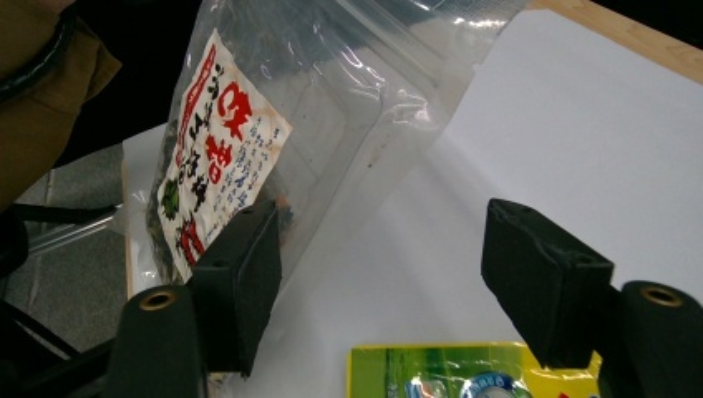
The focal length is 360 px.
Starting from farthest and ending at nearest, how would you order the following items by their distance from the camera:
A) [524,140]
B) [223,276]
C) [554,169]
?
[524,140], [554,169], [223,276]

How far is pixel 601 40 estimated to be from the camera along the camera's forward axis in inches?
14.60

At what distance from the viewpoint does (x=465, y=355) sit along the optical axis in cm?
20.0

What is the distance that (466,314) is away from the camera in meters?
0.229

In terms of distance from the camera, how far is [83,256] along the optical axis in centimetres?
119.5

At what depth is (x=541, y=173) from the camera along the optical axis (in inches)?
11.20

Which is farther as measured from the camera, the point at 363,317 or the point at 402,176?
the point at 402,176

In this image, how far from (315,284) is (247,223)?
0.177m

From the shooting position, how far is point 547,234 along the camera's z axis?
7.8 cm

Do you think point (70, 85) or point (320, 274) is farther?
point (70, 85)

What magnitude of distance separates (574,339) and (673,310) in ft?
0.056

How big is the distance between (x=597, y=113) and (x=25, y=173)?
48.5cm

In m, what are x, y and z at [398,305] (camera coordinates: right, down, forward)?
(0.032, 0.071, 0.239)

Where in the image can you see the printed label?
(218, 158)

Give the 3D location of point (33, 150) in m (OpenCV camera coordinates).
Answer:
(-0.256, -0.039, 0.289)

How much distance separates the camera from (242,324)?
70 mm

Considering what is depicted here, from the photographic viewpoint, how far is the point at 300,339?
234 mm

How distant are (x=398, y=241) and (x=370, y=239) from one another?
21mm
